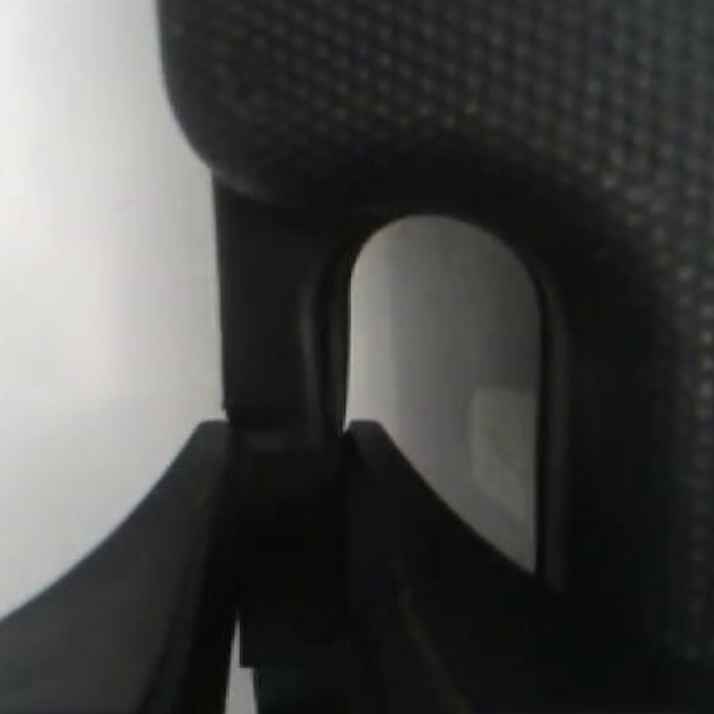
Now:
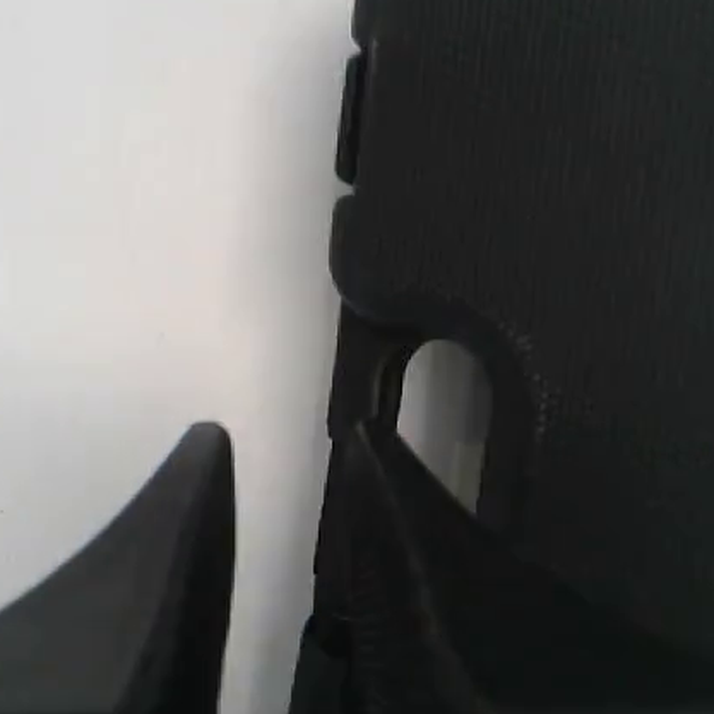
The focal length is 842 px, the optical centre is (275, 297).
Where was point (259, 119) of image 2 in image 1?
out of view
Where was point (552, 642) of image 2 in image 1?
on the gripper
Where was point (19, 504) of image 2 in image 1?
out of view
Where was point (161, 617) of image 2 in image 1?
on the gripper
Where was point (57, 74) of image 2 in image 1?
out of view
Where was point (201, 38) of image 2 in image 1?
out of view
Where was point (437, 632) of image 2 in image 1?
on the gripper
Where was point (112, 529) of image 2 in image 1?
on the gripper
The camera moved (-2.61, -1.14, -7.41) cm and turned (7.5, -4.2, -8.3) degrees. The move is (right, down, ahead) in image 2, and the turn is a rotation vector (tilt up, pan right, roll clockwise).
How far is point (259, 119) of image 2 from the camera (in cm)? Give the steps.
Same point in image 1: out of view, so can't triangulate
Depth by eye ≈ 23.0 cm
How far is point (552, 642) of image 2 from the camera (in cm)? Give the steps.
Same point in image 1: it moves with the camera, so can't triangulate
Depth by eye ≈ 6.3 cm
